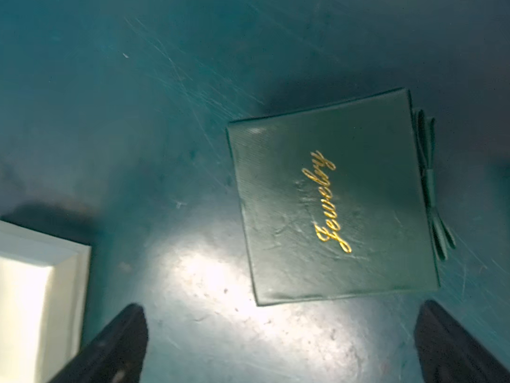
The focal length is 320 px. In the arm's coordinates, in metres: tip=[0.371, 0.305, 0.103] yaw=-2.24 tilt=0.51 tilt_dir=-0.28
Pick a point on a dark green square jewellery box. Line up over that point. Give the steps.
Dark green square jewellery box: pixel (347, 232)
Where the gripper would land: (308, 268)
Offset right in the image ≈ 0.018 m
Offset up in the image ≈ 0.016 m
Image right, in the arm's axes = (cos(yaw), sin(yaw)) = (cos(-2.24), sin(-2.24)) = (-0.620, -0.784)
Image up, in the arm's axes = (-sin(yaw), cos(yaw)) = (0.784, -0.620)
Move = offset right × image right + offset up × image up = 0.018 × (-0.620, -0.784) + 0.016 × (0.784, -0.620) = (0.001, -0.024) m
Goal = tip + move = (0.371, 0.305) + (0.001, -0.024) = (0.372, 0.281) m
Distance to move = √(0.001² + (-0.024)²) = 0.024 m
Lined up to begin with (within 0.02 m)? 0.024 ≥ 0.02, so no
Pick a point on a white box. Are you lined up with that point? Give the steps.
White box: pixel (3, 277)
Where the gripper would land: (308, 268)
Offset right in the image ≈ -0.175 m
Offset up in the image ≈ -0.017 m
Image right, in the arm's axes = (cos(yaw), sin(yaw)) = (cos(-2.24), sin(-2.24)) = (-0.620, -0.784)
Image up, in the arm's axes = (-sin(yaw), cos(yaw)) = (0.784, -0.620)
Move = offset right × image right + offset up × image up = -0.175 × (-0.620, -0.784) + (-0.017) × (0.784, -0.620) = (0.095, 0.148) m
Goal = tip + move = (0.371, 0.305) + (0.095, 0.148) = (0.466, 0.453) m
Distance to move = √(0.095² + 0.148²) = 0.176 m
Lined up (within 0.02 m)? 0.176 ≥ 0.02, so no
